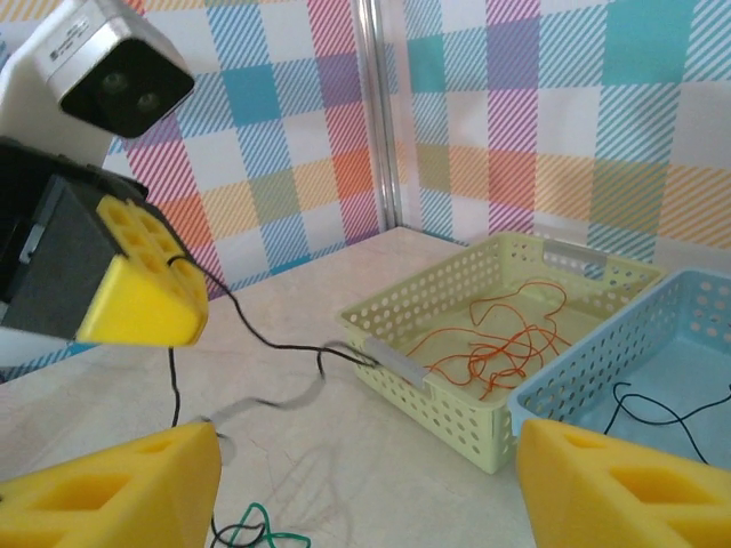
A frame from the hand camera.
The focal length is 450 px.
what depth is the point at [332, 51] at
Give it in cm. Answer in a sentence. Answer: In camera coordinates, the point at [332, 51] has a depth of 79.9 centimeters.
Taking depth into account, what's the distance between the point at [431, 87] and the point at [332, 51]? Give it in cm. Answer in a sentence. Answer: The Euclidean distance from the point at [431, 87] to the point at [332, 51] measures 19.0 centimeters.
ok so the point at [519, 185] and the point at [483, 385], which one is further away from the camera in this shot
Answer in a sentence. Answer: Comparing how far the point at [519, 185] and the point at [483, 385] are from the camera, the farther is the point at [519, 185].
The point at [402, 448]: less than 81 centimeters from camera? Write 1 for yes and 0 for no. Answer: 1
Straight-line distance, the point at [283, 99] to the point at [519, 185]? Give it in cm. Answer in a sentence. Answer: distance from the point at [283, 99] to the point at [519, 185] is roughly 41.9 centimeters
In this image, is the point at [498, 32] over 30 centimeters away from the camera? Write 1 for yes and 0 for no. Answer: 1
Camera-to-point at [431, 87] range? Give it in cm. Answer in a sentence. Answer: In camera coordinates, the point at [431, 87] has a depth of 76.4 centimeters.
